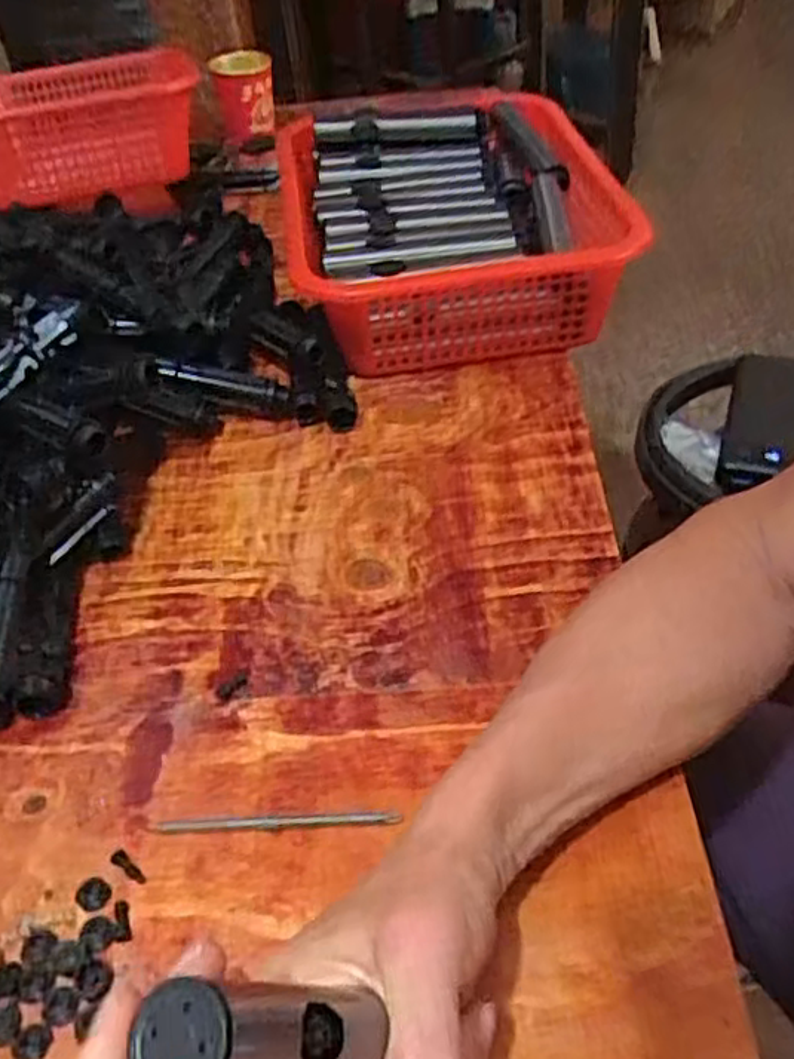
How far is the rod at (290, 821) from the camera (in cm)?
42.2
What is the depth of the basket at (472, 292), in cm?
76.3
